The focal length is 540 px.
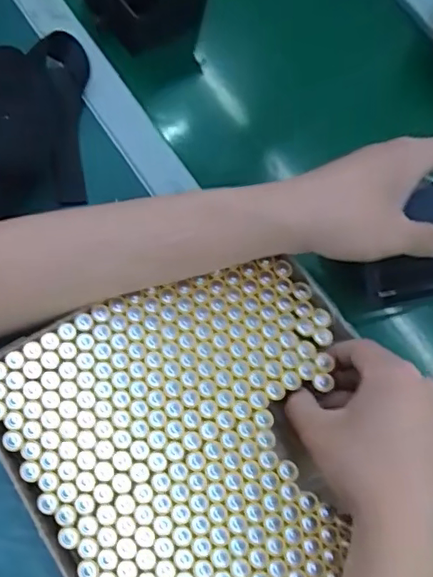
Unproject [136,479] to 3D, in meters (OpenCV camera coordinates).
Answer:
(-0.052, 0.128, 0.338)

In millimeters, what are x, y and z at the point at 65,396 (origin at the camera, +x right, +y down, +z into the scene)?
(-104, 76, 355)

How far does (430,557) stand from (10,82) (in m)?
0.47

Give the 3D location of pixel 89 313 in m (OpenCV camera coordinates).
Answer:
(-0.092, 0.021, 0.385)

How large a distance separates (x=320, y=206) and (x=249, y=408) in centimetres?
13.8

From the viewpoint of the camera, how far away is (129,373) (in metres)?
0.37

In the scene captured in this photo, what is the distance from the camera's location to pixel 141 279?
381 mm

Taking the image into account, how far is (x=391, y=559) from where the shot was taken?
0.30 m

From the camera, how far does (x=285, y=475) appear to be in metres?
0.36

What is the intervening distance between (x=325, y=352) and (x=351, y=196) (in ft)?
0.34

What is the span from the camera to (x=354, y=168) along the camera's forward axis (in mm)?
415

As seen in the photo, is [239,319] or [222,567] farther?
[239,319]

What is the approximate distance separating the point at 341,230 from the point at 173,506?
20.8 centimetres

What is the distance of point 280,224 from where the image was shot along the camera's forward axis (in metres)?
0.38

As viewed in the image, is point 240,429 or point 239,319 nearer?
point 240,429

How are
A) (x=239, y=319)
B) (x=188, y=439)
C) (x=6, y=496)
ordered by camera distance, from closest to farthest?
1. (x=6, y=496)
2. (x=188, y=439)
3. (x=239, y=319)

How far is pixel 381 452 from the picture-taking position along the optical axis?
327mm

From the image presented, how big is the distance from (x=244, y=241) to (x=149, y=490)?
17.5cm

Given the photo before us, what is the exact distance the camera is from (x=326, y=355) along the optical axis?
16.05 inches

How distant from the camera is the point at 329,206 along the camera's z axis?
0.39 m

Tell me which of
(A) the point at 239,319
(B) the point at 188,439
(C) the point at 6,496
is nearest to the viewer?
(C) the point at 6,496

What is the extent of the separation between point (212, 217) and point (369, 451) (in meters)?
0.17

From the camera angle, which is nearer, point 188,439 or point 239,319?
point 188,439
